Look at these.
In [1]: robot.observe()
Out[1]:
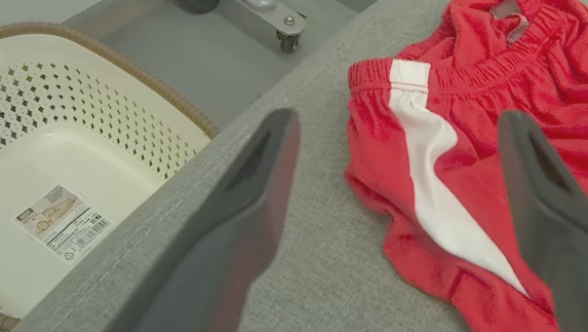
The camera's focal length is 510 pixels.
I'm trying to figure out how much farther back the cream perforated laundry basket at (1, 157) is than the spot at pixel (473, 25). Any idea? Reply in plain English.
From the viewpoint, the cream perforated laundry basket at (1, 157) is farther than the spot at pixel (473, 25) by approximately 32.1 cm.

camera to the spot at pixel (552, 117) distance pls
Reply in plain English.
The z-distance from the camera to the spot at pixel (552, 117) is 25.2 cm.

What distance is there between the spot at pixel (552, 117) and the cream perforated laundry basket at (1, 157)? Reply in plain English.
The vector from the spot at pixel (552, 117) to the cream perforated laundry basket at (1, 157) has a length of 58.3 cm.

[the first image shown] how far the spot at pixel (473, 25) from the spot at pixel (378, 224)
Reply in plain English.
As the crow flies, the spot at pixel (473, 25) to the spot at pixel (378, 224) is 14.2 cm.

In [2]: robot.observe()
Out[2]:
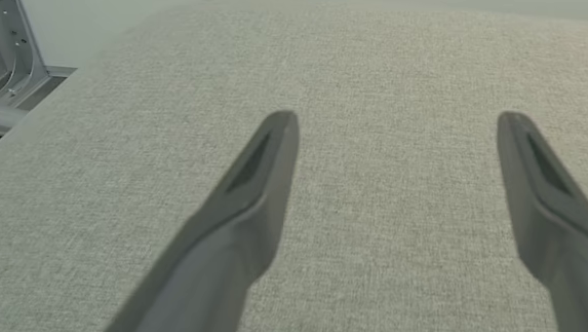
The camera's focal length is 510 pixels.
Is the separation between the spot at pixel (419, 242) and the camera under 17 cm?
no

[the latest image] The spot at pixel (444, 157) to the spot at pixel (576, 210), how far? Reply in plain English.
Straight-line distance, the spot at pixel (444, 157) to the spot at pixel (576, 210): 19.9 cm.

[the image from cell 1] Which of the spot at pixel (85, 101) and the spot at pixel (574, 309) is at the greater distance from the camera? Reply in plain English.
Seen from the camera, of the spot at pixel (85, 101) and the spot at pixel (574, 309) the further one is the spot at pixel (85, 101).

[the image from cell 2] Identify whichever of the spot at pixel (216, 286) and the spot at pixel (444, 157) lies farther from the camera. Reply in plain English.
As for the spot at pixel (216, 286) and the spot at pixel (444, 157), the farther away is the spot at pixel (444, 157).

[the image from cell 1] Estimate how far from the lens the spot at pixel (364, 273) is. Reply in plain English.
From the lens, the spot at pixel (364, 273) is about 22.9 cm away.

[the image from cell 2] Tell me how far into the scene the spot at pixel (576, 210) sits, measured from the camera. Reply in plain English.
The spot at pixel (576, 210) sits 7.3 cm from the camera.

